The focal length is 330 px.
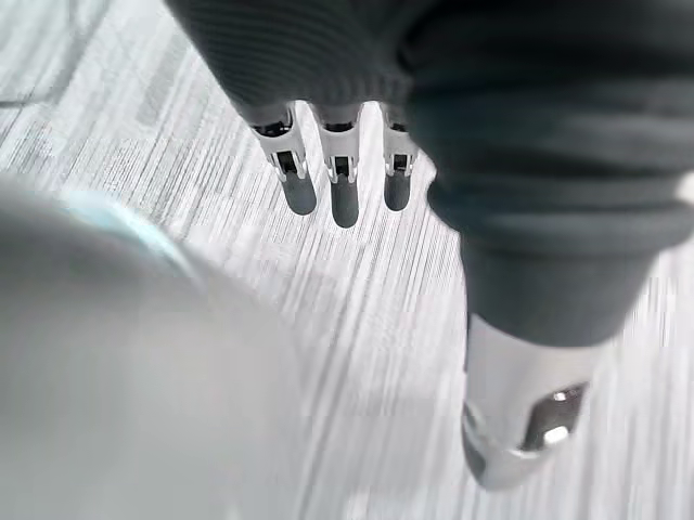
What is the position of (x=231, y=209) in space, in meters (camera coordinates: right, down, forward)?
(-0.198, -0.093, 0.516)

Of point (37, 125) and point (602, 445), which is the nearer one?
point (37, 125)

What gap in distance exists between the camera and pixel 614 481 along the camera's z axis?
0.718m

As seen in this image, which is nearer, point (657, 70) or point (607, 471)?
point (657, 70)

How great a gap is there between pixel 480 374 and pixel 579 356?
0.148 feet

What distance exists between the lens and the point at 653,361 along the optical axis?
830 millimetres

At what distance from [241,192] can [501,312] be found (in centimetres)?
52.6

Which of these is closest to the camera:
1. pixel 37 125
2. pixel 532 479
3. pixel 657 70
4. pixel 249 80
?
pixel 657 70

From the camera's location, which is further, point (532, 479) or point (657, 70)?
point (532, 479)

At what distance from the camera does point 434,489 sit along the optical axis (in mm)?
561

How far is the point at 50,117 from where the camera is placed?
1.483 feet

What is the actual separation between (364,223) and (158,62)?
41.4cm

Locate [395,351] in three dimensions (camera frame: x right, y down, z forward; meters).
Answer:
(0.067, 0.146, 0.574)

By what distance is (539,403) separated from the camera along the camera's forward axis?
0.107 m

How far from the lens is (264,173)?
0.543 metres

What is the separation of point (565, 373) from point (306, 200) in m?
0.117

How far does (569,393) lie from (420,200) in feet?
1.877

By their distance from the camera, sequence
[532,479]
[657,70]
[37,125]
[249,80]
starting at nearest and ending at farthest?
[657,70], [249,80], [37,125], [532,479]

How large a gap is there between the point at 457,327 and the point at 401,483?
0.284 meters

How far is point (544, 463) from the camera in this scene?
0.653 m

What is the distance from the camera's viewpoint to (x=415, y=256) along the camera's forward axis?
0.621m

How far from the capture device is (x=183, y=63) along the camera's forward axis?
0.528 m

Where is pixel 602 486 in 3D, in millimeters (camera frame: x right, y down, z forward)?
(529, 472, 701)
